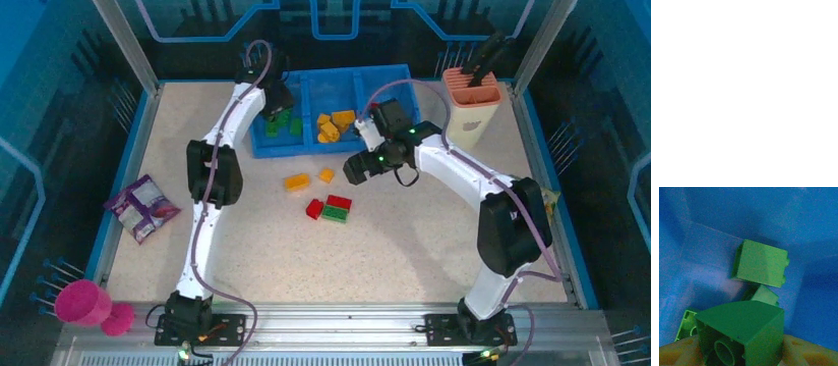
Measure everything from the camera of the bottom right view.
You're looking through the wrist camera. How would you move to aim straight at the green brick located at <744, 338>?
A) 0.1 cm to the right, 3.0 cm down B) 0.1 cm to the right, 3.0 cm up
B)
